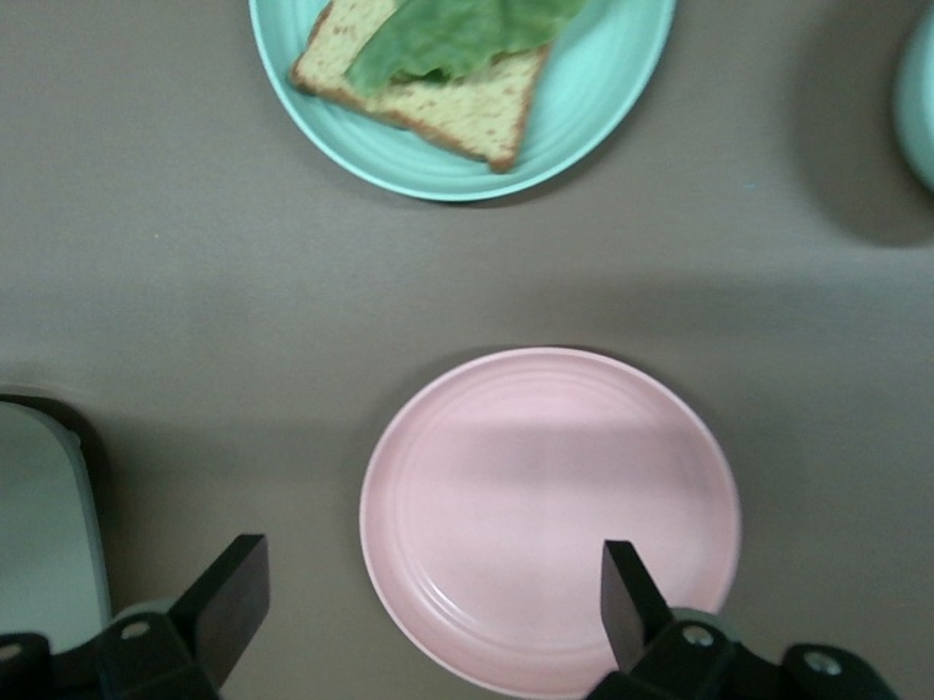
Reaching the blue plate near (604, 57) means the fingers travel 7.5 centimeters right, 19.7 centimeters up and 12.7 centimeters forward.
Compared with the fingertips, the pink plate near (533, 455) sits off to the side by 4.5 centimeters right.
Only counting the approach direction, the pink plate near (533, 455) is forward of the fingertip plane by 15.2 centimeters.
